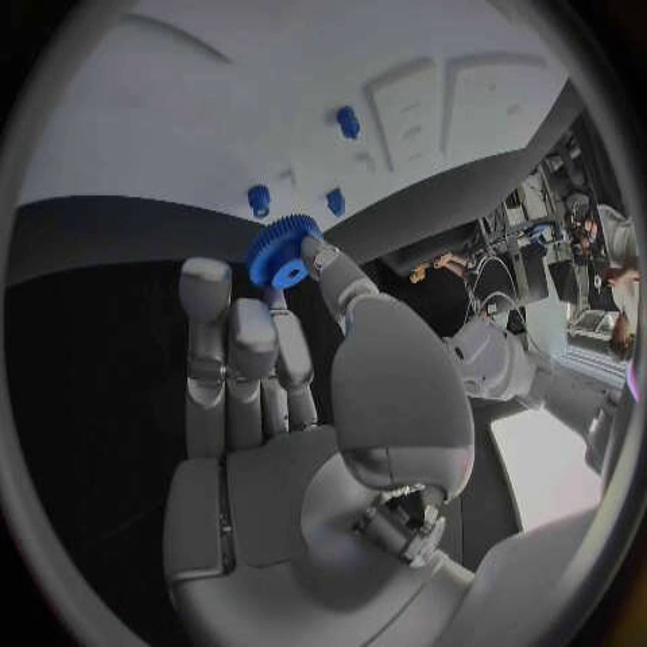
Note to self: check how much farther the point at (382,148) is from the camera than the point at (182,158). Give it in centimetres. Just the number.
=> 5
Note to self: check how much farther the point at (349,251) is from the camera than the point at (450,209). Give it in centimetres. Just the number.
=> 15
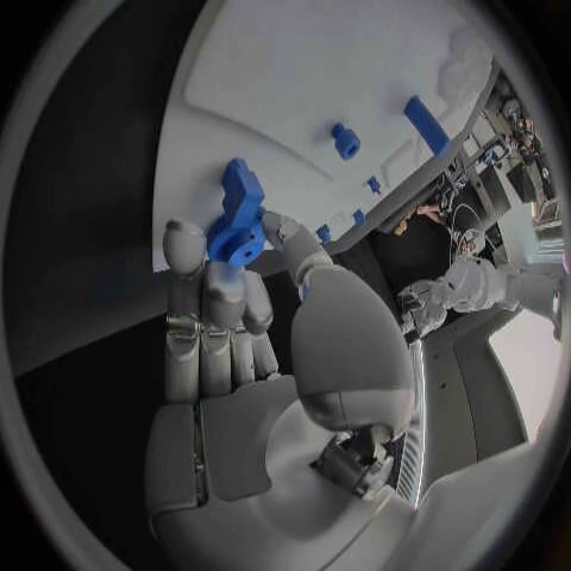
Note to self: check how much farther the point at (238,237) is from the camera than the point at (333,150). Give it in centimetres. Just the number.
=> 3
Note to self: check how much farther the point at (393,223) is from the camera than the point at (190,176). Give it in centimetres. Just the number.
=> 111
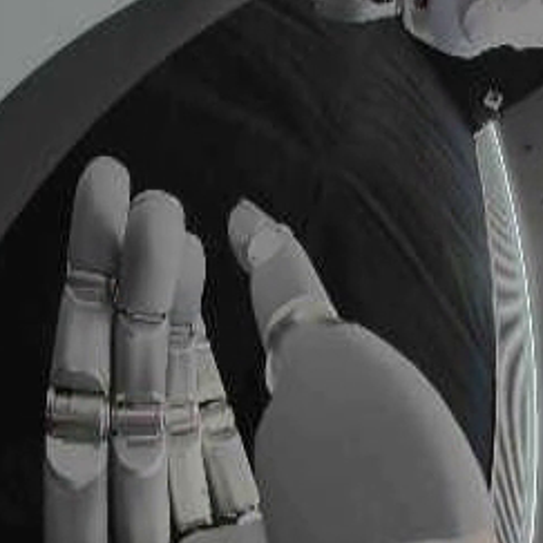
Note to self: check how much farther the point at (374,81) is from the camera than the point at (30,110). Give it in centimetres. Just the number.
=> 119
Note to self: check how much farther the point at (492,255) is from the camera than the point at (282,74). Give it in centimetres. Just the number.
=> 55
